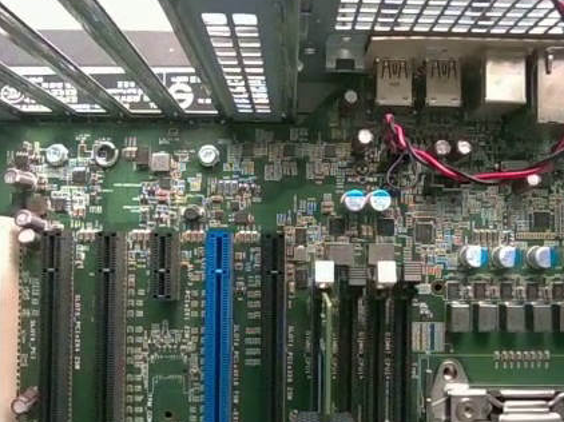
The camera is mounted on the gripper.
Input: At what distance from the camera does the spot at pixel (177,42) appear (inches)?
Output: 5.2 inches
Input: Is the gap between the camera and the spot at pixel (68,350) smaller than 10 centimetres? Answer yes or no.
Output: No
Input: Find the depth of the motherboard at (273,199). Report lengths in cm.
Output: 20.3 centimetres
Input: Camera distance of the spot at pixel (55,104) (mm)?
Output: 191 millimetres
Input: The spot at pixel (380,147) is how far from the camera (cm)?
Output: 20.3 centimetres
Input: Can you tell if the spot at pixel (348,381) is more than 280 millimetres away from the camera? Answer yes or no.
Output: No
